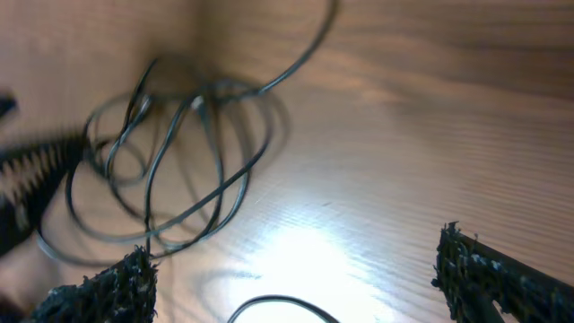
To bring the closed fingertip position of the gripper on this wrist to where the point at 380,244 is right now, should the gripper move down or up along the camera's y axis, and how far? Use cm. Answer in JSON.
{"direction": "down", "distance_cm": 3.4}

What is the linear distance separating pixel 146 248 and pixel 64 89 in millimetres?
236

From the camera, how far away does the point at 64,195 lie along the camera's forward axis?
382 mm

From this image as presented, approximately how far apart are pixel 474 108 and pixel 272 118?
0.161 meters

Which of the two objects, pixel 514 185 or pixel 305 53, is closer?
pixel 514 185

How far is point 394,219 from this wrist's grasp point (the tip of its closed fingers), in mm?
164

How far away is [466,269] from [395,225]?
16.5cm

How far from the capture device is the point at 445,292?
0.082 m

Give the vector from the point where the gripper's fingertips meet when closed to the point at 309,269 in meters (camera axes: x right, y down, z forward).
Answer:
(0.023, 0.063, 0.164)

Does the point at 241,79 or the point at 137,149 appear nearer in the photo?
the point at 241,79

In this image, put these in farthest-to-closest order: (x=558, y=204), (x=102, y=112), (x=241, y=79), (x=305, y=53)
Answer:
1. (x=102, y=112)
2. (x=241, y=79)
3. (x=305, y=53)
4. (x=558, y=204)

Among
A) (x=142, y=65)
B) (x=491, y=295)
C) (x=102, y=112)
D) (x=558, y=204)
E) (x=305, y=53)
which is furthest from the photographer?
(x=102, y=112)

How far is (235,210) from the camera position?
11.22 inches

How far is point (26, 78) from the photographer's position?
404 mm

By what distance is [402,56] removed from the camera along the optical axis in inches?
8.97

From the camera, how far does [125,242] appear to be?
34.3 cm

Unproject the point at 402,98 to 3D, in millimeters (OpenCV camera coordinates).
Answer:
(93, -49, 228)

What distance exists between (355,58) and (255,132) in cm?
11.0

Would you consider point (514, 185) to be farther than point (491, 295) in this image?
Yes

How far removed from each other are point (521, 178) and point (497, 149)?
0.082ft

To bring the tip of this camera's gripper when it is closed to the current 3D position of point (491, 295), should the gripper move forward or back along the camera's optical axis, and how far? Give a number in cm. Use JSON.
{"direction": "back", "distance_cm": 3.0}

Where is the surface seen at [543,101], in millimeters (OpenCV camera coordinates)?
(176, -40, 196)

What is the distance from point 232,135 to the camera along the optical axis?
285mm

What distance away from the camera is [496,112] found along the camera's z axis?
0.206m

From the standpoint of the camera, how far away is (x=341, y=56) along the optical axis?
24.5cm

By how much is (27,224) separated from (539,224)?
330mm

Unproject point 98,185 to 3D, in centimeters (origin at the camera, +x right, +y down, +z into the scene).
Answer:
(-23.0, 3.1, 35.7)
